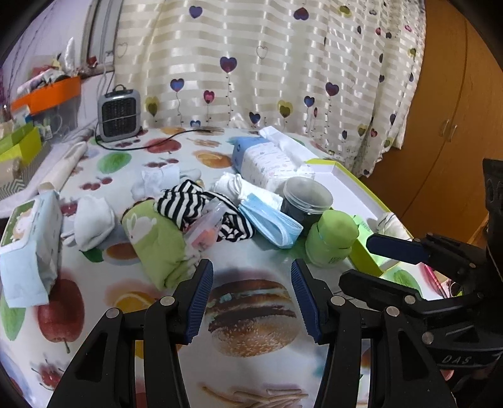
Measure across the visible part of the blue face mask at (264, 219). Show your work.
Actual size: about 8.3 cm
Endpoints: (240, 204), (296, 239)
Apparent size = sqrt((296 - 240)^2 + (239 - 204)^2) = 66 px
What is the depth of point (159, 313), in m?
0.07
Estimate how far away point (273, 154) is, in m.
0.29
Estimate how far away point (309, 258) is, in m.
0.23
